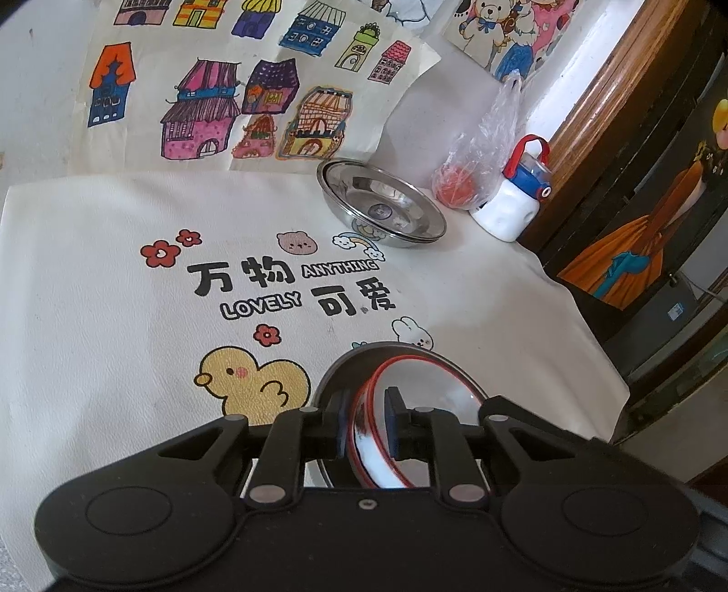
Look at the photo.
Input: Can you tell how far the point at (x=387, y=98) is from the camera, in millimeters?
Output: 378 millimeters.
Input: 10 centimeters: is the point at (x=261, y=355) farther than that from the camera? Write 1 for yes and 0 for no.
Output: 1
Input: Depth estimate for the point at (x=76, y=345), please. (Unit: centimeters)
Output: 15.0 centimeters.
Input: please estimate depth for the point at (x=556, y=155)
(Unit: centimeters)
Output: 53.8 centimeters.
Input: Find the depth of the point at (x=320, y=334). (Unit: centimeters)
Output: 25.2 centimeters.
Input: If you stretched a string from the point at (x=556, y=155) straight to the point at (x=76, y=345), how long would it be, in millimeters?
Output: 747 millimeters.
